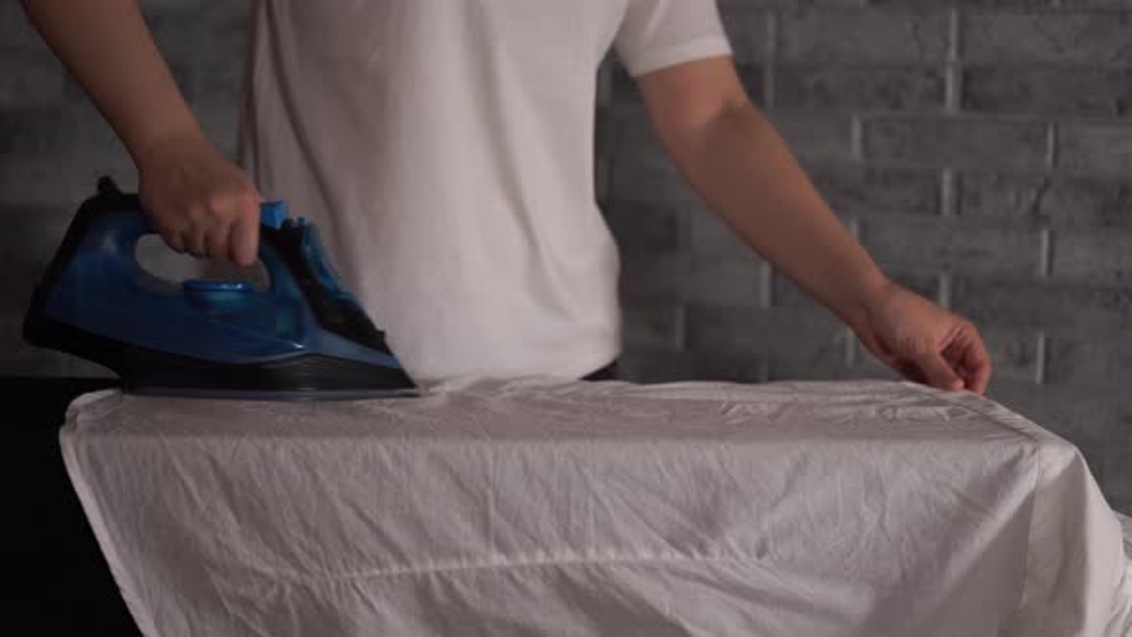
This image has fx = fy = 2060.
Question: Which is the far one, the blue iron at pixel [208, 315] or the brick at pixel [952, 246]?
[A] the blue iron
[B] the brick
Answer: B

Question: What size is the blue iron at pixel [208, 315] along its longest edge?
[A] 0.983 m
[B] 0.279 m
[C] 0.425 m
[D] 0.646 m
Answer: B

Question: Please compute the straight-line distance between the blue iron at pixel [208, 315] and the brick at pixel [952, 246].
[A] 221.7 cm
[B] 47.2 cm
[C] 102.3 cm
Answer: C

